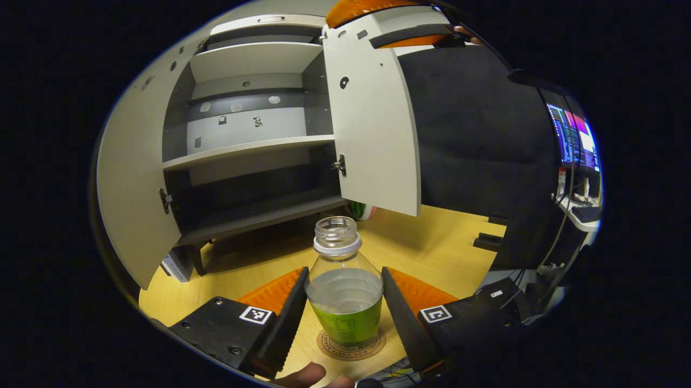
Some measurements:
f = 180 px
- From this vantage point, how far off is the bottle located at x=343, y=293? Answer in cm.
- The depth is 10.4 centimetres.
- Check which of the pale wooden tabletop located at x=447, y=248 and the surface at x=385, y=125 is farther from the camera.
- That's the pale wooden tabletop located at x=447, y=248.
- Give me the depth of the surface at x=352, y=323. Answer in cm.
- Roughly 10.1 centimetres.
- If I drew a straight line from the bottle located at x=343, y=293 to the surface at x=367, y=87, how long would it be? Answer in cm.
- About 37.8 centimetres.
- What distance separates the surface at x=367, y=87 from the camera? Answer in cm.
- It's about 28.2 centimetres away.
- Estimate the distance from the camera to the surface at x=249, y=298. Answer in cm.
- Maybe 8.3 centimetres.
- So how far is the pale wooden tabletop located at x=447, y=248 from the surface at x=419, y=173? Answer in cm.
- Best guess: 26.8 centimetres.
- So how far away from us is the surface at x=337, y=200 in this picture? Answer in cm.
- Its depth is about 47.5 centimetres.
